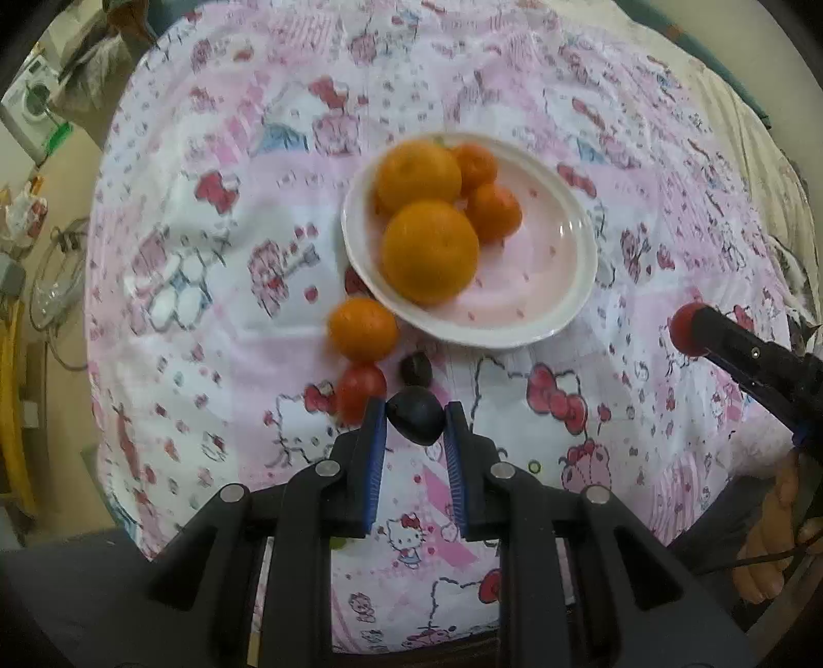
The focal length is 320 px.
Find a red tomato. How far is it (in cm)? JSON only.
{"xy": [364, 381], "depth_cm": 18.1}
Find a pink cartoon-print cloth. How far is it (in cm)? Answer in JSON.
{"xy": [244, 128], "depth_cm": 22.1}
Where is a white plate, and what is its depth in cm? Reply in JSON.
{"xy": [533, 283], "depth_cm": 23.4}
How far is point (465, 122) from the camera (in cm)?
26.7
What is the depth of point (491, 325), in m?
0.209
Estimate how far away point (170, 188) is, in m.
0.186
